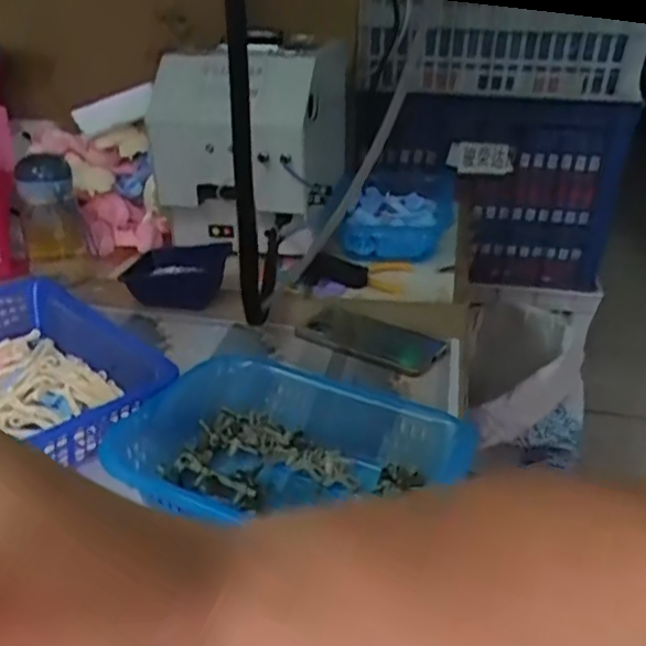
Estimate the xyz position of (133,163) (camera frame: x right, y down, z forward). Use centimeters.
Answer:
(-27.3, -23.0, 97.8)

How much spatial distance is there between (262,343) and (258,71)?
0.329 meters

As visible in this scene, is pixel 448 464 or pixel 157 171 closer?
pixel 448 464

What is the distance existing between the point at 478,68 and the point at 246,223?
83.2 cm

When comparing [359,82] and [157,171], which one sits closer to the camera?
[157,171]

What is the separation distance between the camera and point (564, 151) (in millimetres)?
1306

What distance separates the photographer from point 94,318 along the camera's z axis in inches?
27.45

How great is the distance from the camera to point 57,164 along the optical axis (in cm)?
84.9

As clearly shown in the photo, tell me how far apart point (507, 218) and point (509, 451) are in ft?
1.764

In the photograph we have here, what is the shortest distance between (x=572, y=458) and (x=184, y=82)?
32.16 inches

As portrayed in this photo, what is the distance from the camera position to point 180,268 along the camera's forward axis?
875 millimetres

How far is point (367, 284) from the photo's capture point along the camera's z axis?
0.910 meters

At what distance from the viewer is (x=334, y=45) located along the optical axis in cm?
109.4

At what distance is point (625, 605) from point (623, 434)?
1.692 meters

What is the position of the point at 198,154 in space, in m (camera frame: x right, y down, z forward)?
(-0.159, -0.216, 0.871)

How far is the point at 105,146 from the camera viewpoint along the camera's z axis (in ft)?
3.176

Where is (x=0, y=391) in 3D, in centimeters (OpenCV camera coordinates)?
(-30.6, 6.5, 64.5)

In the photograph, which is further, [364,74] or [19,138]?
[364,74]

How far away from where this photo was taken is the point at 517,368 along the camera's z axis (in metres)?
1.173

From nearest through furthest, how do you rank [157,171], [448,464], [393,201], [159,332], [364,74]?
1. [448,464]
2. [159,332]
3. [157,171]
4. [393,201]
5. [364,74]

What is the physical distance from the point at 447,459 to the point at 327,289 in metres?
0.391

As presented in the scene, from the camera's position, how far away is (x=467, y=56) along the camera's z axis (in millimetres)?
1195

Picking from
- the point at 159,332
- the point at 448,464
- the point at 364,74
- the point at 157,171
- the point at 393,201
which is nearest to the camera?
the point at 448,464
